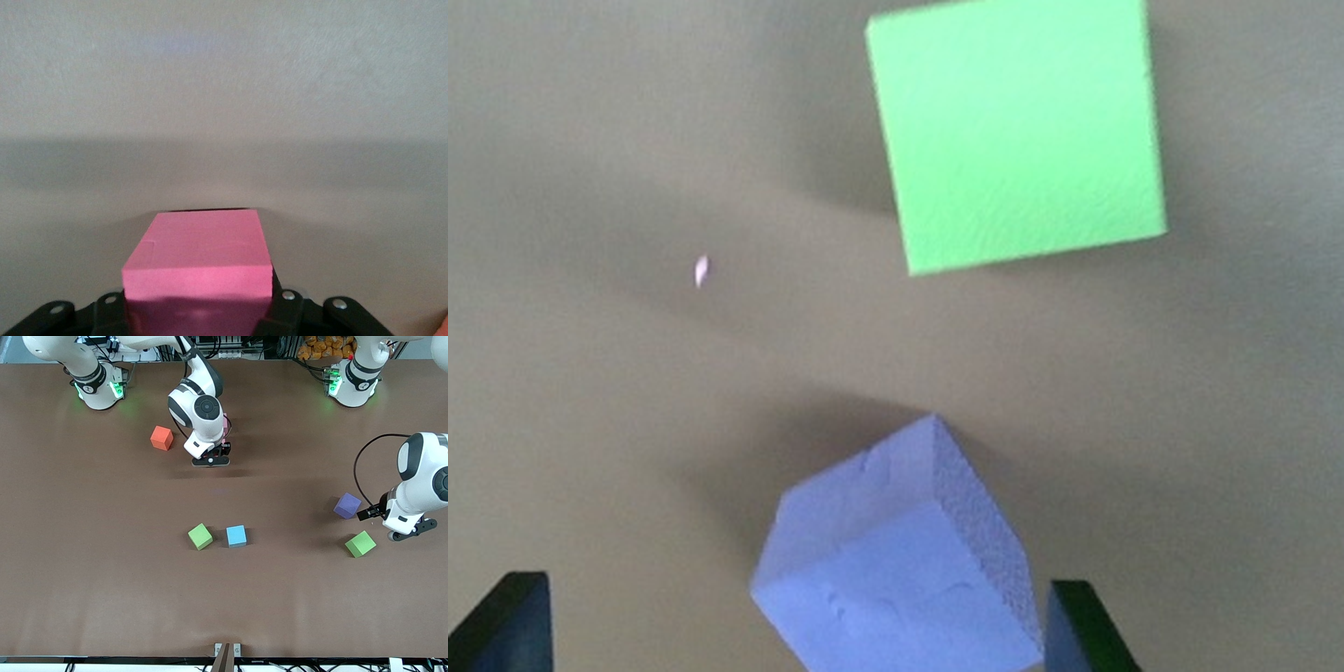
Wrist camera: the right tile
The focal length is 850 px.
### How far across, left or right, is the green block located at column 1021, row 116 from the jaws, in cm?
right: 5 centimetres

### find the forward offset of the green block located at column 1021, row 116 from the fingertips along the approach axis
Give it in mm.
around 43 millimetres

